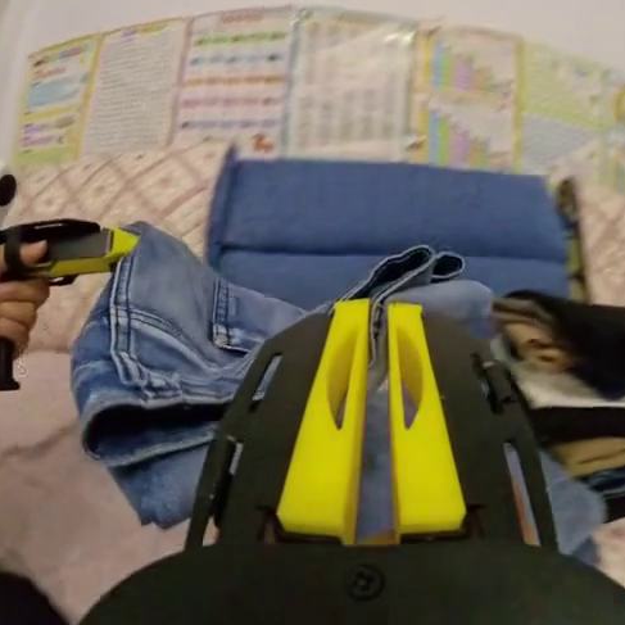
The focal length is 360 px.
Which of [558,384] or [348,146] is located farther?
[348,146]

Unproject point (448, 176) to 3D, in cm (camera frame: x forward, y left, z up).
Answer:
(105.4, -42.2, 44.1)

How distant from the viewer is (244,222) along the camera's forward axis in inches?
43.82

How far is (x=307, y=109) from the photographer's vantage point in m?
1.418

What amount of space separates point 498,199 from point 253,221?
0.783 meters

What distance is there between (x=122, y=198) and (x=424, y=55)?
4.404ft

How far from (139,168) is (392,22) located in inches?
48.41

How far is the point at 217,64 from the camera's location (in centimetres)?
142.1

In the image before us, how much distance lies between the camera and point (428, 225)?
1023 mm

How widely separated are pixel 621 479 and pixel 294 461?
1.966ft

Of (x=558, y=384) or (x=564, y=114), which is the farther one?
(x=564, y=114)

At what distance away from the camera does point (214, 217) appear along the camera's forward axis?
113.7 cm

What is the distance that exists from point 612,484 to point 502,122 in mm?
1520

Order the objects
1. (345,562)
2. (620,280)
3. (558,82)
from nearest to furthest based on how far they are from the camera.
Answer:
(345,562) < (620,280) < (558,82)

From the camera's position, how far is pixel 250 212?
44.02 inches

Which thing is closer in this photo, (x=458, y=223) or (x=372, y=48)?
(x=458, y=223)

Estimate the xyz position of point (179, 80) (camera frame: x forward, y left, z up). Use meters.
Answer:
(1.457, 0.667, 1.048)

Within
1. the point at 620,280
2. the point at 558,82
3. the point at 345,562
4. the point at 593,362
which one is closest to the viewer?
the point at 345,562

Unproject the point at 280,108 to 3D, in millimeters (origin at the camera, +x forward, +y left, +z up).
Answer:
(1429, 169, 864)

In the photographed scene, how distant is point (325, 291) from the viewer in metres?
0.994

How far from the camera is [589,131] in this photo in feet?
4.211

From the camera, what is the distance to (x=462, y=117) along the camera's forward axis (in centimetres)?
134.6

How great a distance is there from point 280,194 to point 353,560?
1.146 m
